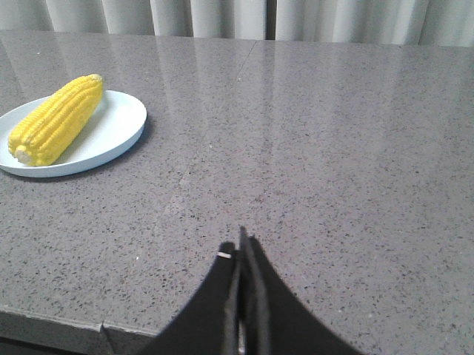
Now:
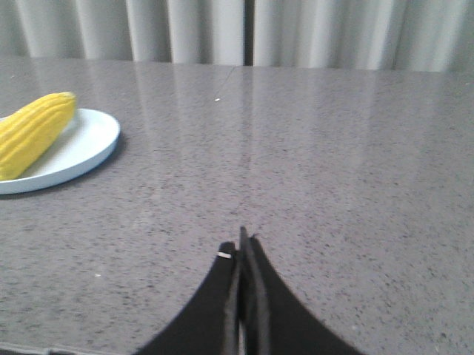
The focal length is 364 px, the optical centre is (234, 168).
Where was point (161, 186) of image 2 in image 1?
[189, 171]
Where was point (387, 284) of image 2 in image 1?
[403, 275]
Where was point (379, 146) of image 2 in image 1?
[402, 131]
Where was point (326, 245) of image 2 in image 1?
[347, 235]
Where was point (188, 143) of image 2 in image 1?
[213, 126]
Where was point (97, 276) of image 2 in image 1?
[137, 259]
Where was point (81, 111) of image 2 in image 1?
[108, 92]
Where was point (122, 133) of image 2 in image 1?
[149, 115]
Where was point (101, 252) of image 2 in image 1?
[138, 236]
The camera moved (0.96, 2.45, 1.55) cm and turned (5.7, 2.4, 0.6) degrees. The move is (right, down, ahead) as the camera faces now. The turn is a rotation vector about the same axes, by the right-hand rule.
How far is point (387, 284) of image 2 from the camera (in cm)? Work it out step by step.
Match in image 1: (403, 275)
Lens distortion: small
With the camera's turn undone = (403, 275) rotated by (-5.7, -2.4, -0.6) degrees = (392, 311)
Disparity in y = 311 − 284 = 27 px
Pixels from centre = 311 − 168 = 143 px
Depth = (focal length × move down − pixels from centre × move ahead) / disparity = (364 × 2.45 − 143 × 1.55) / 27 = (891.8 − 221.65) / 27 = 670.15 / 27 = 24.8 cm
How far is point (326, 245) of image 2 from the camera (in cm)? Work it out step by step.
Match in image 1: (347, 235)
Lens distortion: small
With the camera's turn undone = (347, 235) rotated by (-5.7, -2.4, -0.6) degrees = (334, 271)
Disparity in y = 271 − 245 = 26 px
Pixels from centre = 271 − 168 = 103 px
Depth = (focal length × move down − pixels from centre × move ahead) / disparity = (364 × 2.45 − 103 × 1.55) / 26 = (891.8 − 159.65) / 26 = 732.15 / 26 = 28.2 cm
